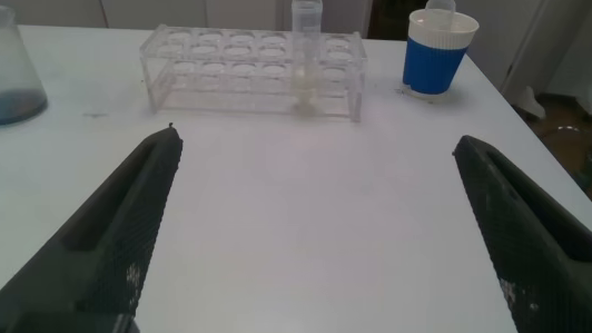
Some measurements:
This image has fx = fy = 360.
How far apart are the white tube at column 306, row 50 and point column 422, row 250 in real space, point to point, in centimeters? 22.6
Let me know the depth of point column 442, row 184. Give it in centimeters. 34.2
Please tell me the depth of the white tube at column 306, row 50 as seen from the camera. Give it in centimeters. 37.8
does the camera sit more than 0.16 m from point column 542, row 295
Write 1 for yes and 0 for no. 0
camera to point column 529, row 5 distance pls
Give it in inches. 54.3
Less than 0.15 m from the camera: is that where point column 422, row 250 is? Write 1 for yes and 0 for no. 0
